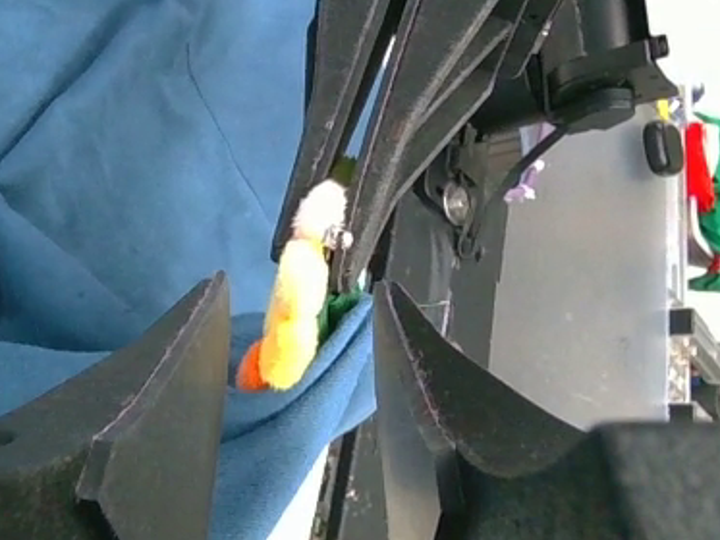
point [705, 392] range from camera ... 93.8 centimeters
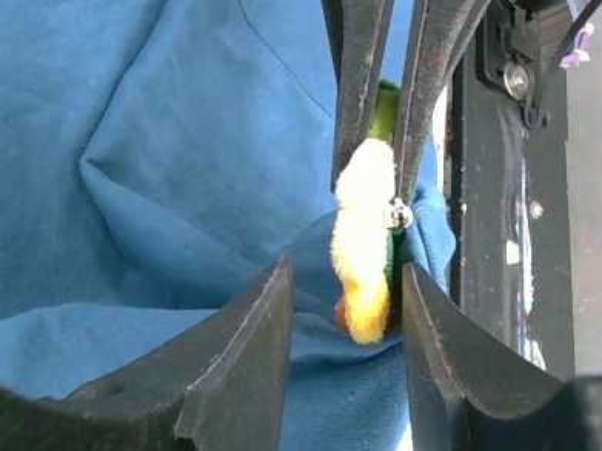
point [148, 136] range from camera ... 26.0 centimeters
